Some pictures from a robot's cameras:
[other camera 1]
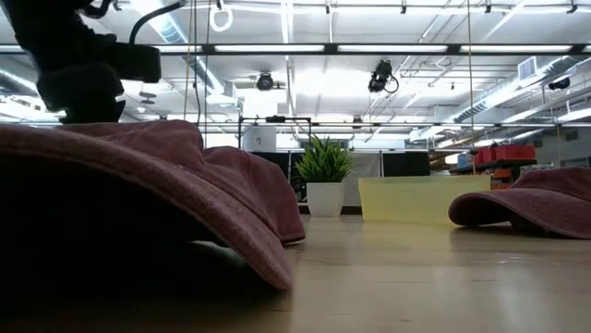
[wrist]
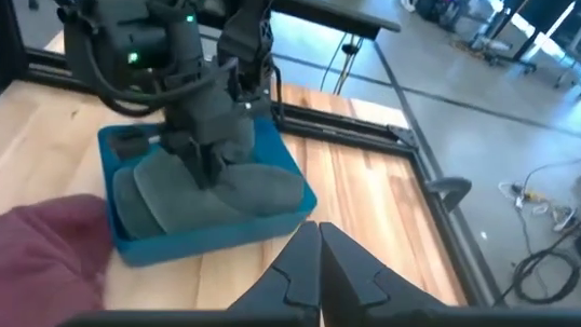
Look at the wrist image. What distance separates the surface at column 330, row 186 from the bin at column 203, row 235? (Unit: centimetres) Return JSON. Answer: {"value_cm": 27.2}
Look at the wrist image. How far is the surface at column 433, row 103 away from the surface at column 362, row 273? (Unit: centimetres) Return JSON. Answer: {"value_cm": 324.4}
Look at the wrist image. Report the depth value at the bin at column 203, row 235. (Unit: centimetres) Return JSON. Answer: {"value_cm": 39.4}
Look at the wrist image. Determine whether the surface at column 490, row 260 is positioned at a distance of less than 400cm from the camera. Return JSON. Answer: {"value": true}
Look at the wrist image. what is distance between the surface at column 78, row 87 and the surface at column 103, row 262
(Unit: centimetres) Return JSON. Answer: {"value_cm": 36.5}
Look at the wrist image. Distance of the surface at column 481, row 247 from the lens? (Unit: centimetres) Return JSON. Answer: {"value_cm": 189.2}
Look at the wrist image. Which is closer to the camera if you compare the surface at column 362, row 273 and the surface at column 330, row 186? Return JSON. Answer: {"value": "surface at column 362, row 273"}
